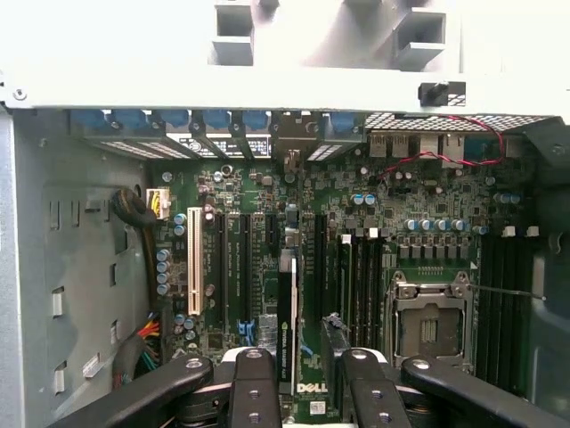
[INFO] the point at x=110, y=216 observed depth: 227 millimetres.
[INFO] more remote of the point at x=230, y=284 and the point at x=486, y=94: The point at x=230, y=284.
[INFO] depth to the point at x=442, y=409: 92 millimetres.
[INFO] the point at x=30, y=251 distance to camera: 151 millimetres.
